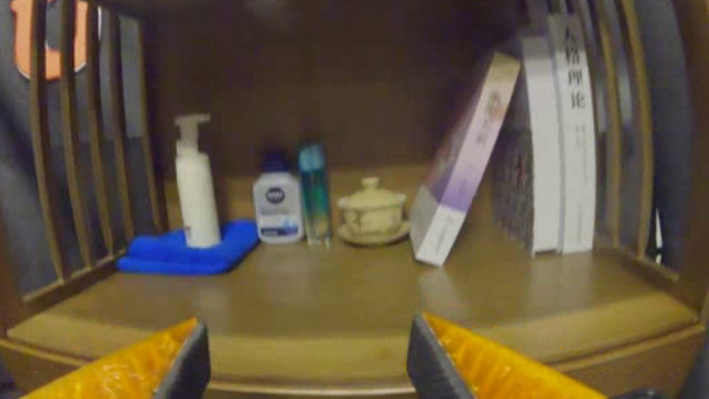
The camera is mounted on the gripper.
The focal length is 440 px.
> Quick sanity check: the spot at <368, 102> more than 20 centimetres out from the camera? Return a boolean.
True
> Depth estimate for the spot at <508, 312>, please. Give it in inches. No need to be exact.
Roughly 13 inches.
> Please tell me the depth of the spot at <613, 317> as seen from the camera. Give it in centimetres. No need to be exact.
Roughly 28 centimetres.
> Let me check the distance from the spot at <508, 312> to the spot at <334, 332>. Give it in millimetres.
Roughly 138 millimetres.
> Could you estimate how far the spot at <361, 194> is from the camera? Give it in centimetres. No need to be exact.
Roughly 53 centimetres.
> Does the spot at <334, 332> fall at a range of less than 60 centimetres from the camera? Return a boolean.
True
